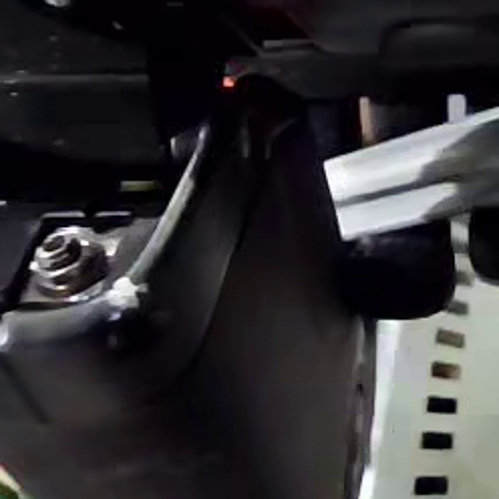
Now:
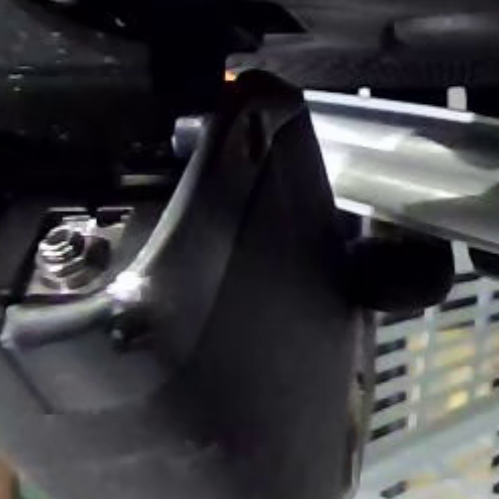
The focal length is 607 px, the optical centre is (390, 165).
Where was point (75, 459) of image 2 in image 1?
on the gripper
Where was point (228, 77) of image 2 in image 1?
on the gripper
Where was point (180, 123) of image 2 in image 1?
moved
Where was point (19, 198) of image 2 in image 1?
on the gripper
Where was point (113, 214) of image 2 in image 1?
on the gripper
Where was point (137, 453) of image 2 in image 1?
on the gripper
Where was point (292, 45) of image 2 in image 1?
on the gripper
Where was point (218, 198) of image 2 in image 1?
on the gripper
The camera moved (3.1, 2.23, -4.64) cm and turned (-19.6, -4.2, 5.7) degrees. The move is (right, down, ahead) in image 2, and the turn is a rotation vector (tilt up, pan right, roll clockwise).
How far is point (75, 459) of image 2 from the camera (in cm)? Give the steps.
Match in image 1: it moves with the camera, so can't triangulate
Depth by eye ~ 6.5 cm
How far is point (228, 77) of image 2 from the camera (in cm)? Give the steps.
Match in image 1: it moves with the camera, so can't triangulate
Depth by eye ~ 6.9 cm
